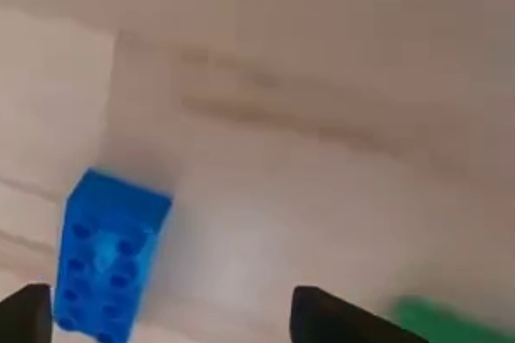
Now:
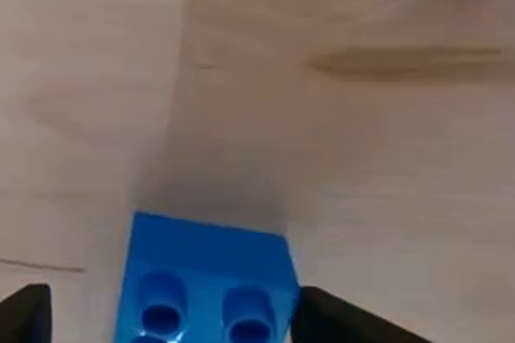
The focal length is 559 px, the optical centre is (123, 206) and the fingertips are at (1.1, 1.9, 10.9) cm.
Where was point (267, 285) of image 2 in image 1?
[144, 226]
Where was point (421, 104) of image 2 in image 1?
[244, 135]
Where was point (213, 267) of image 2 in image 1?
[113, 208]
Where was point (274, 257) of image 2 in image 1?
[154, 208]
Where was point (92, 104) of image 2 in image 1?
[62, 108]
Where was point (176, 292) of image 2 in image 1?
[87, 217]
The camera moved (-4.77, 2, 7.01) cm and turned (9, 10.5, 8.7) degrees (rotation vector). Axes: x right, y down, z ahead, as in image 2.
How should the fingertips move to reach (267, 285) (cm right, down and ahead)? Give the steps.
Same point in image 1: (144, 226)
Lens distortion: small
Without the rotation = (144, 226) rotated by (-9, -10.5, -8.7) degrees = (50, 320)
Shift in x = 50 - 267 = -217 px
Pixels from centre = 50 - 123 = -73 px
Depth = (focal length * move right - pixels from centre * move ahead) / shift = (559 * (-4.77) - (-73) * 7.01) / (-217) = (-2666.43 - (-511.73)) / (-217) = -2154.7 / (-217) = 9.9 cm
Right of the camera = (x - centre x) * depth / focal length = (267 - 123) * 9.9 / 559 = 2.6 cm
Down from the camera = (y - centre y) * depth / focal length = (285 - 206) * 9.9 / 559 = 1.4 cm
From the fingertips = (right, down, depth) - fingertips = (2.6, 1.4, 9.9) - (1.1, 1.9, 10.9) = (1.5, -0.5, -1.0) cm
Is that point where the fingertips would close? yes
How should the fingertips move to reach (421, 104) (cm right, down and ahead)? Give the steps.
Same point in image 1: (244, 135)
Lens distortion: small
Without the rotation = (244, 135) rotated by (-9, -10.5, -8.7) degrees = (134, 214)
Shift in x = 134 - 421 = -287 px
Pixels from centre = 134 - 123 = 11 px
Depth = (focal length * move right - pixels from centre * move ahead) / shift = (559 * (-4.77) - 11 * 7.01) / (-287) = (-2666.43 - 77.11) / (-287) = -2743.54 / (-287) = 9.6 cm
Right of the camera = (x - centre x) * depth / focal length = (421 - 123) * 9.6 / 559 = 5.1 cm
Down from the camera = (y - centre y) * depth / focal length = (104 - 206) * 9.6 / 559 = -1.8 cm
From the fingertips = (right, down, depth) - fingertips = (5.1, -1.8, 9.6) - (1.1, 1.9, 10.9) = (4.0, -3.7, -1.3) cm
Is that point where the fingertips would close? no
